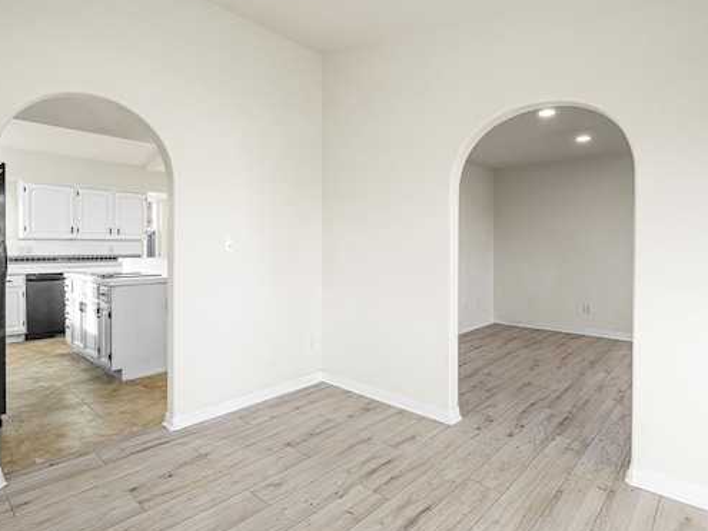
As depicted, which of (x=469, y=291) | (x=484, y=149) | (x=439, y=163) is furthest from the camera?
(x=469, y=291)

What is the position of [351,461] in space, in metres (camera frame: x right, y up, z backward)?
(-0.02, -1.13, -2.49)

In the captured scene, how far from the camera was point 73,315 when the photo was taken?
15.5 ft

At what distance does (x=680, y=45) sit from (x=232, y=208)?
2814 millimetres

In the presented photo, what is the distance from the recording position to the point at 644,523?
6.59ft

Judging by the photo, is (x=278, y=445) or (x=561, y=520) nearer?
(x=561, y=520)

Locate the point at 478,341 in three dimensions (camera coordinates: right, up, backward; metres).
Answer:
(1.66, -1.01, -5.76)

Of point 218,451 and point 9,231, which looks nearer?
point 218,451

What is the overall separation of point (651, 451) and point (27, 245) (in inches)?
294

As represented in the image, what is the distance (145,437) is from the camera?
8.95 feet

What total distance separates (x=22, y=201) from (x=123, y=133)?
2274mm

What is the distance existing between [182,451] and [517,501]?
6.16 ft

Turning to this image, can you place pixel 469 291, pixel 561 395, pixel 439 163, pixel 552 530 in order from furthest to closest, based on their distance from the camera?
pixel 469 291 → pixel 561 395 → pixel 439 163 → pixel 552 530

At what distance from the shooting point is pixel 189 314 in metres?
2.86

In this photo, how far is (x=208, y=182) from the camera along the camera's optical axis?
2.92 m

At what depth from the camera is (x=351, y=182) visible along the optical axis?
11.7 feet

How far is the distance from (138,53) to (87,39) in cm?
28

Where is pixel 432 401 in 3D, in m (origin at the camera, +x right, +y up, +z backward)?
(0.57, -0.99, -3.14)

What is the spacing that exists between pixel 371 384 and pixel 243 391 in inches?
39.8

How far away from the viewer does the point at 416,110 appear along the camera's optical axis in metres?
3.15

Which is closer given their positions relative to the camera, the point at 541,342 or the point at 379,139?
the point at 379,139

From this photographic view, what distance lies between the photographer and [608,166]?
592 centimetres

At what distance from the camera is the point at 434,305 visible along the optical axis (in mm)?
3125
